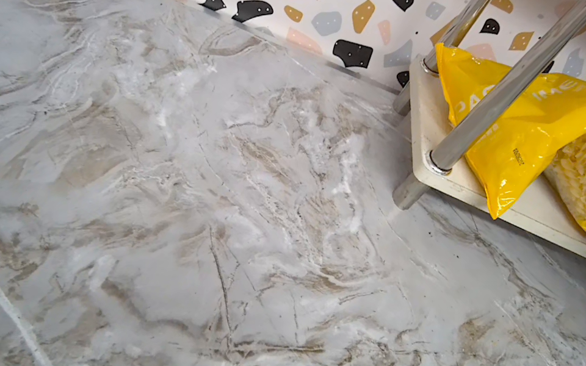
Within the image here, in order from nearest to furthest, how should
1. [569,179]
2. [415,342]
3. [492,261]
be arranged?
[415,342], [569,179], [492,261]

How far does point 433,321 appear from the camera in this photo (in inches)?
15.57

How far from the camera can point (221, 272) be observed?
0.334 metres

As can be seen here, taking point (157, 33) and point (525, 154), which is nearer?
point (525, 154)

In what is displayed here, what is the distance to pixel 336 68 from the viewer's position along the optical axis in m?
0.595

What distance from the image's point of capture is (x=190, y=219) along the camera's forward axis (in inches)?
13.87

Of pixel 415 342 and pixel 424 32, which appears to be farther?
pixel 424 32

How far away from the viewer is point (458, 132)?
404 mm

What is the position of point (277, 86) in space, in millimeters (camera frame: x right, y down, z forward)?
(-20, -103, 511)

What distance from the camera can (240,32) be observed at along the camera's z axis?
54.3 centimetres

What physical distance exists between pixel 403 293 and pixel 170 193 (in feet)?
0.789

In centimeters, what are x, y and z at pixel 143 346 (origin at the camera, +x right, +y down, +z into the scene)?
(-10.6, 10.8, 27.1)

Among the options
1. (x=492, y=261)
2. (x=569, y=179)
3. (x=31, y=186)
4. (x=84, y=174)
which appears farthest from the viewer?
(x=492, y=261)

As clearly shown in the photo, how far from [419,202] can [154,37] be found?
1.139 feet

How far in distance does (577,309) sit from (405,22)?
40.3cm

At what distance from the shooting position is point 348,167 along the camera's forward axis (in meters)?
0.477

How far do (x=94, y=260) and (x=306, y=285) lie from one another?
17.6 cm

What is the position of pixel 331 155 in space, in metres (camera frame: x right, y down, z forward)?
(0.042, -0.025, 0.476)

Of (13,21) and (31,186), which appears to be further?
(13,21)

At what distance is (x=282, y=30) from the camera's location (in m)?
0.600

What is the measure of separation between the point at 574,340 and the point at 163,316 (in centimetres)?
45.7

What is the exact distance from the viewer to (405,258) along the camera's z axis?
429 mm

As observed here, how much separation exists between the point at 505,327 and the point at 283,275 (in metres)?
0.254
